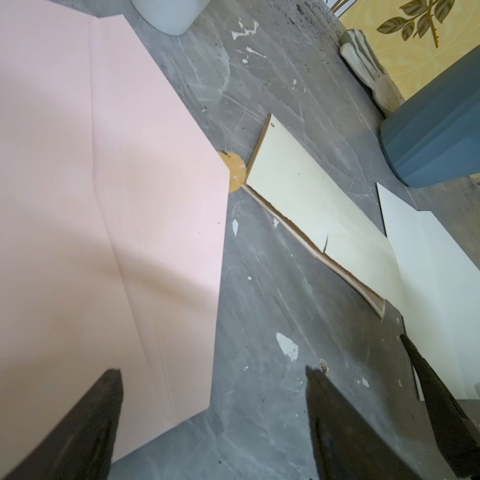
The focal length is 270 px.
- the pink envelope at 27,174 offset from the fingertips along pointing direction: 2.2 inches
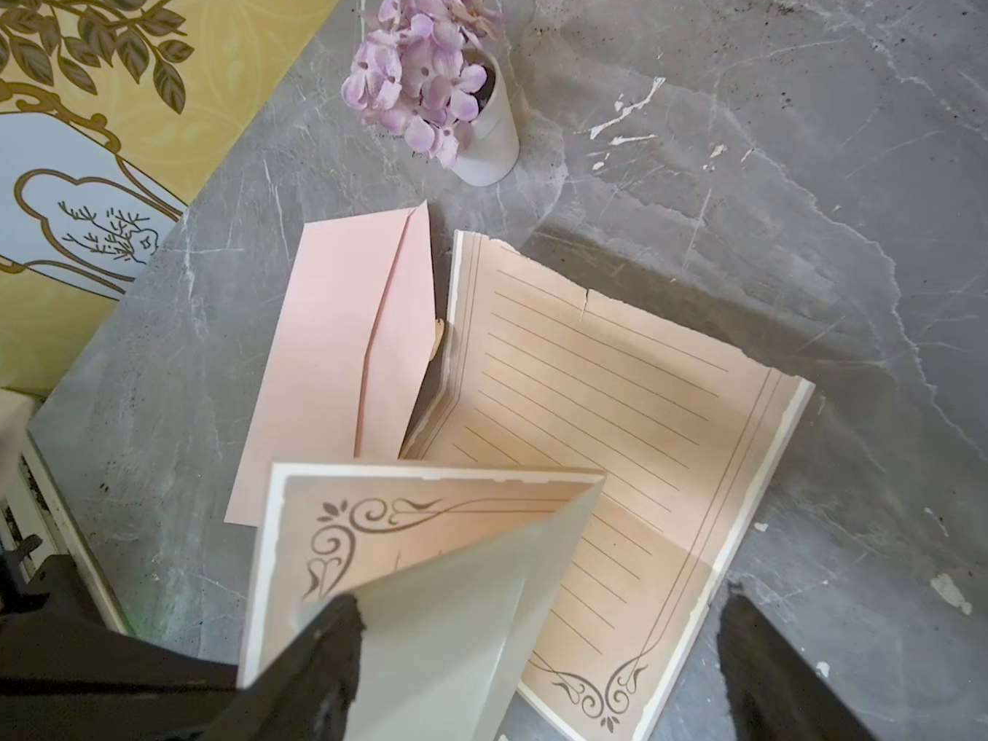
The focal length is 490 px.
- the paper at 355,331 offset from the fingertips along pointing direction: 9.9 inches
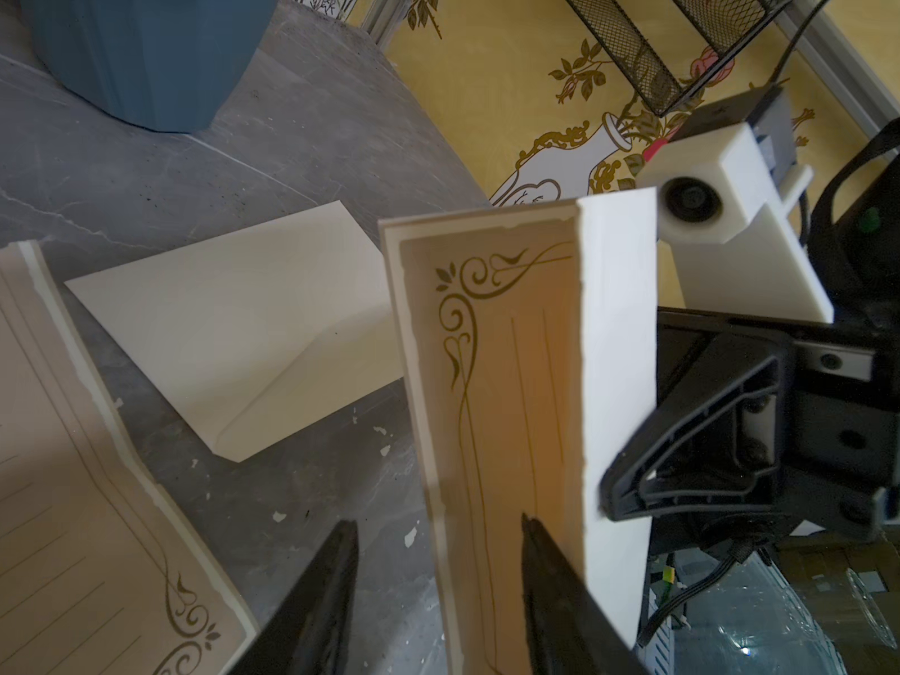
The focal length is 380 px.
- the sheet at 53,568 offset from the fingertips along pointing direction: 1.0 inches
